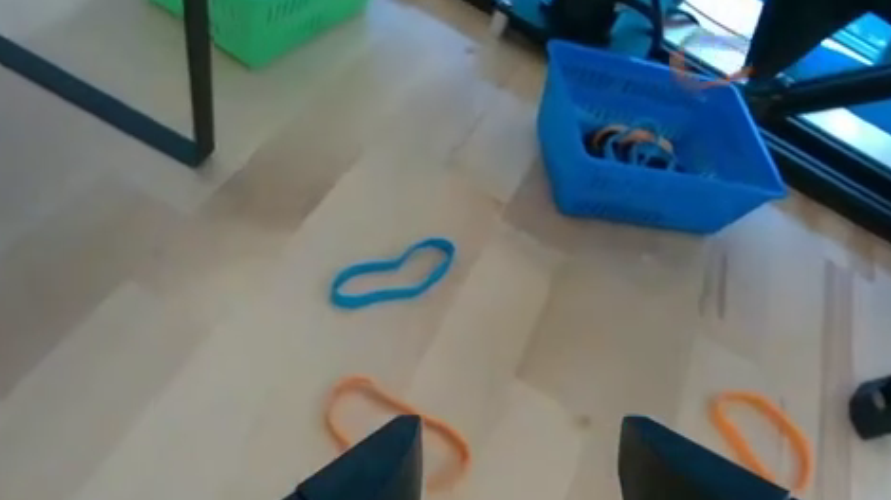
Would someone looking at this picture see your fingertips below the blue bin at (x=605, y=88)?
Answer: Yes
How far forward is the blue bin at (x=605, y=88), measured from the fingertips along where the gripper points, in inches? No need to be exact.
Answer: 15 inches
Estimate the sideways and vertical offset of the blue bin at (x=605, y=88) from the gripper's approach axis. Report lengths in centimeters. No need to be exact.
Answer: Right: 9 centimeters / up: 7 centimeters
